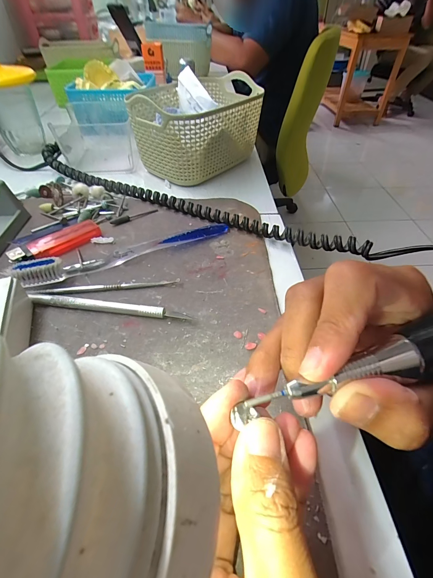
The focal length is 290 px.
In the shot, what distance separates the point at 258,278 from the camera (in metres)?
0.246

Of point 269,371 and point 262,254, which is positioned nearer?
point 269,371

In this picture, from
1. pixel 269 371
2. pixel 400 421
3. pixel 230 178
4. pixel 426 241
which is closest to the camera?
pixel 400 421

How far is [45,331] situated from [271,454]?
0.182 m

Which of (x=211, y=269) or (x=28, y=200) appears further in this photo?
(x=28, y=200)

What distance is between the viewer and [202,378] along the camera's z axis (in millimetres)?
184

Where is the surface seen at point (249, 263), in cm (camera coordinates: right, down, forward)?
(2.9, -2.3, 25.9)

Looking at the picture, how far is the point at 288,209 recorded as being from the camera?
174.4cm

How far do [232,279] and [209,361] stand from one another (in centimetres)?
8.0

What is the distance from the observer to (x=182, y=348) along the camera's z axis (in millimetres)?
199

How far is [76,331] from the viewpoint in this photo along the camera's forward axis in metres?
0.208

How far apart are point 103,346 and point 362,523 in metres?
0.174

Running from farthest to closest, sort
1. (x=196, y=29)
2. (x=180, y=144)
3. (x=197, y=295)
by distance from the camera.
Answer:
(x=196, y=29) > (x=180, y=144) > (x=197, y=295)

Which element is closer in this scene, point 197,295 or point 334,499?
point 334,499

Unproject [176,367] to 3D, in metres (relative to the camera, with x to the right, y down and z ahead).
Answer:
(-0.026, 0.051, 0.188)

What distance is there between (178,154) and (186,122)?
36mm

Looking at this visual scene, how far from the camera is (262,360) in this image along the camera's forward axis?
0.125m

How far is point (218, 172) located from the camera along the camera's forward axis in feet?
1.230

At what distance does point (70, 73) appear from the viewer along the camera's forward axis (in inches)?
21.67

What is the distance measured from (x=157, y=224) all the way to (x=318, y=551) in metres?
0.273

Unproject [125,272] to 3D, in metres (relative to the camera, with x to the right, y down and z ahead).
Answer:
(-0.079, -0.014, 0.251)

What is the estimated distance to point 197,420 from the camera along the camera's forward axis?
65mm

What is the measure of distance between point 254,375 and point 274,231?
18.1 centimetres
